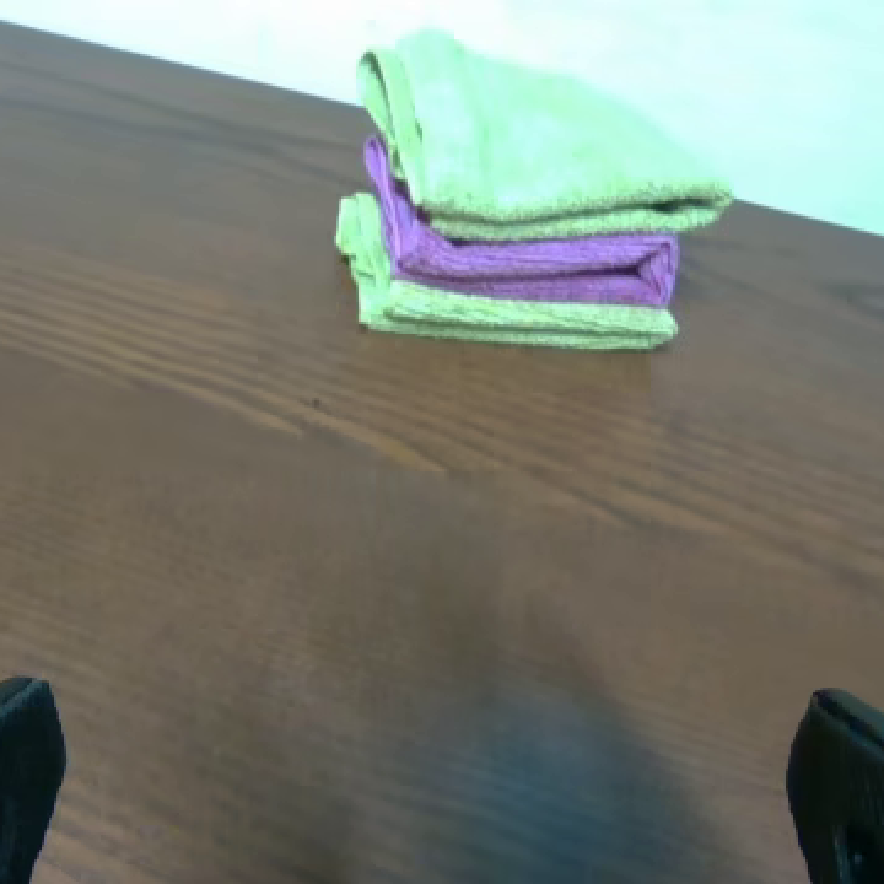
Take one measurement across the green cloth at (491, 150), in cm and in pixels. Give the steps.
Real span ≈ 16.4 cm
Edges: (366, 106), (702, 225)
Apparent span = sqrt((702 - 366)^2 + (225 - 106)^2) = 356 px
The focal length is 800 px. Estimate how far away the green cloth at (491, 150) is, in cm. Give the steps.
Distance = focal length * real span / apparent span = 800 * 16.4 / 356 = 36.9 cm
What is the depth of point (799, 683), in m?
0.276
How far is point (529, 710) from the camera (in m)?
0.254
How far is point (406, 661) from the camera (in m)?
0.260
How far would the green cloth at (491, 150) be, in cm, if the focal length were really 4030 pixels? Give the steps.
Distance = focal length * real span / apparent span = 4030 * 16.4 / 356 = 185.7 cm
